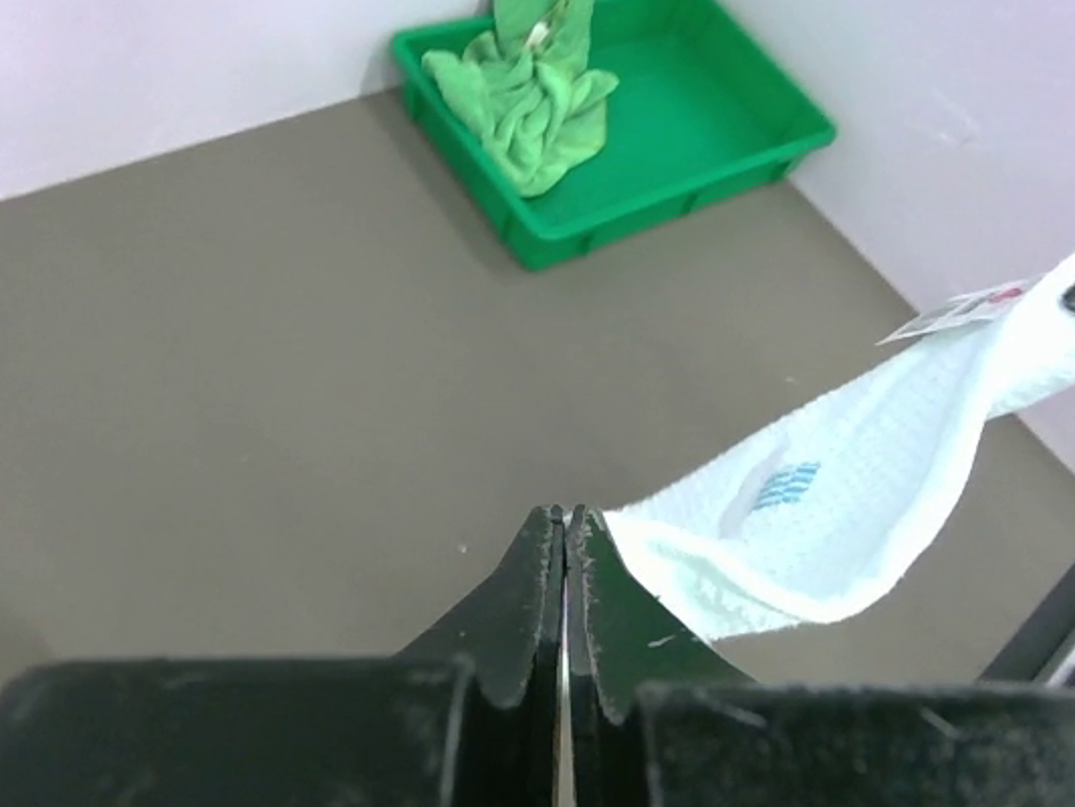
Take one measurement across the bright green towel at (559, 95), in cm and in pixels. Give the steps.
Physical span ≈ 15.0 cm
Endpoints: (495, 17), (601, 146)
Span in the image = sqrt((601 - 495)^2 + (146 - 17)^2) = 167 px
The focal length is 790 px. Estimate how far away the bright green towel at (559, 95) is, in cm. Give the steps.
Distance from the camera = focal length * physical span / span in the image = 790 * 15.0 / 167 = 71.0 cm
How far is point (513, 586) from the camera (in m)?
0.104
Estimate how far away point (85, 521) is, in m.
0.481
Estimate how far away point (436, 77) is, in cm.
64.2
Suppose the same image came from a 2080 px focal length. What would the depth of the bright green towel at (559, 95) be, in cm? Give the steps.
Distance from the camera = focal length * physical span / span in the image = 2080 * 15.0 / 167 = 186.8 cm
